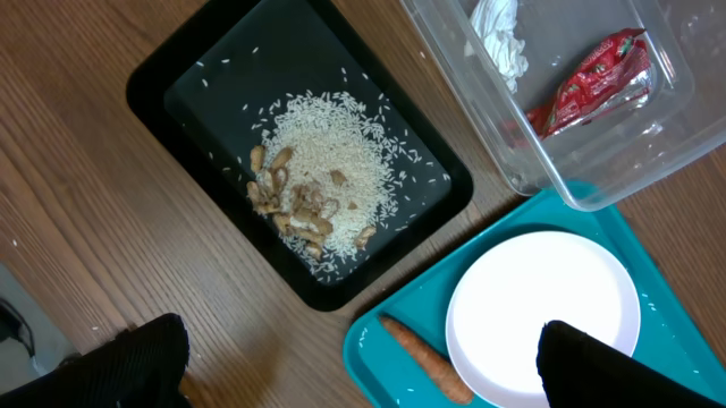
[request] For the slowest grab of the shallow black rectangular tray seen at 195,39, should the gripper parked at the left or right edge of the picture be used?
[reply] Right.
[request] A vertical line starts at the photo's centre and slides sideways. To cross the white bowl seen at 548,277 before reaching a side edge, which way should it slide, left or right?
[reply] Right.
